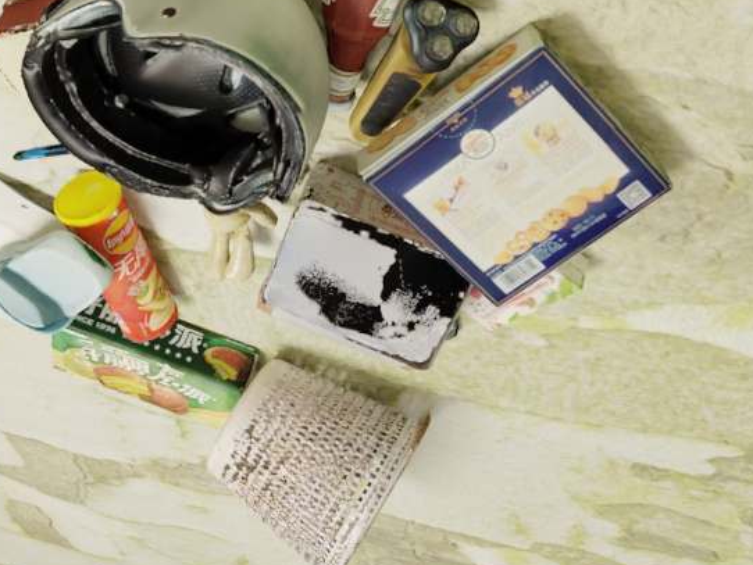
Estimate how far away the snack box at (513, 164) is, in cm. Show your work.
Edge pixels: (421, 236), (598, 103)
Real span parallel to the image plane ≈ 17.9 cm
Span in the image = √((598 − 421)² + (236 − 103)²) = 221 px
Focal length ≈ 1270 px
Distance = focal length × real span ÷ span in the image = 1270 × 17.9 ÷ 221 = 102.9 cm
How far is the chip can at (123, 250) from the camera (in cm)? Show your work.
Edge pixels: (75, 176), (165, 335)
Real span parallel to the image plane ≈ 19.6 cm
Span in the image = √((165 − 75)² + (335 − 176)²) = 183 px
Distance = focal length × real span ÷ span in the image = 1270 × 19.6 ÷ 183 = 136.0 cm
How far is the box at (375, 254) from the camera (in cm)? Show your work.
Edge pixels: (285, 232), (461, 306)
Real span parallel to the image plane ≈ 18.4 cm
Span in the image = √((461 − 285)² + (306 − 232)²) = 191 px
Distance = focal length × real span ÷ span in the image = 1270 × 18.4 ÷ 191 = 122.3 cm
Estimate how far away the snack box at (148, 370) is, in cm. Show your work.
Edge pixels: (55, 333), (237, 401)
Real span parallel to the image plane ≈ 23.1 cm
Span in the image = √((237 − 55)² + (401 − 333)²) = 194 px
Distance = focal length × real span ÷ span in the image = 1270 × 23.1 ÷ 194 = 151.2 cm
